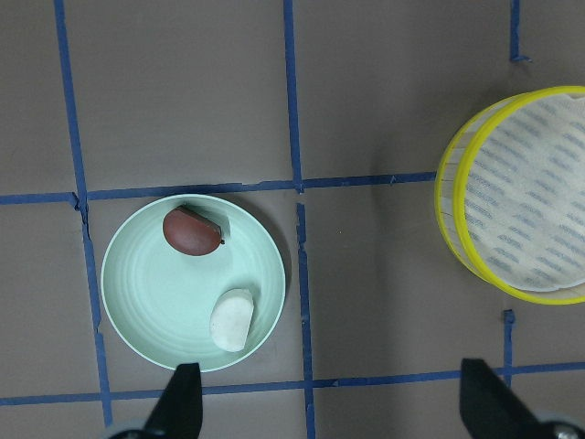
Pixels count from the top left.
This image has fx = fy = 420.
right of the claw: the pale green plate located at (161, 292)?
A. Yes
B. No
B
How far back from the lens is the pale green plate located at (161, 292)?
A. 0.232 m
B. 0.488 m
B
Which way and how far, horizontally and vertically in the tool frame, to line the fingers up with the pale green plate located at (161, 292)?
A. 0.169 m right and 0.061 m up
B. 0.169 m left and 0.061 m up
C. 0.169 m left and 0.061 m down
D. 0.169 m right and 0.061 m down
C
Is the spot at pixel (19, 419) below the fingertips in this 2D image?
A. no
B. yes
B
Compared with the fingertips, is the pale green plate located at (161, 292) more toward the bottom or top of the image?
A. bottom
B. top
B
